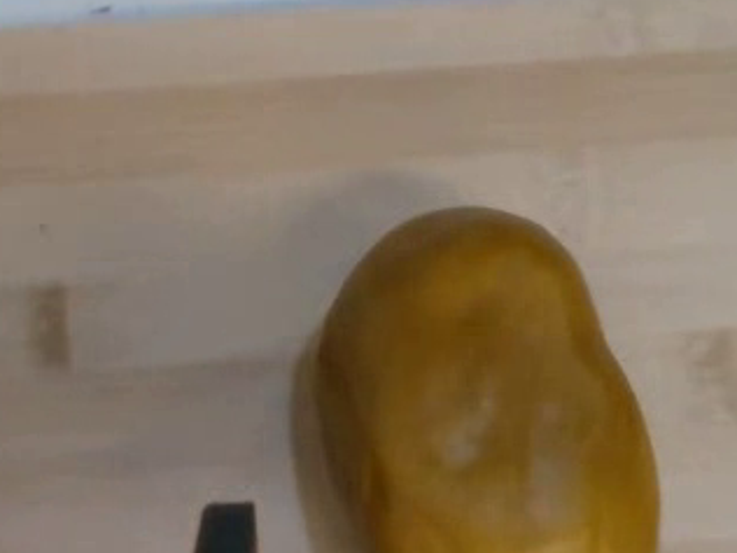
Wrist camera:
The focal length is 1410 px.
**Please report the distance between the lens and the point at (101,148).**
Looks like 346 millimeters.

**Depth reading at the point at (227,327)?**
Estimated at 329 millimeters.

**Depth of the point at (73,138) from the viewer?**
346 millimeters, roughly.

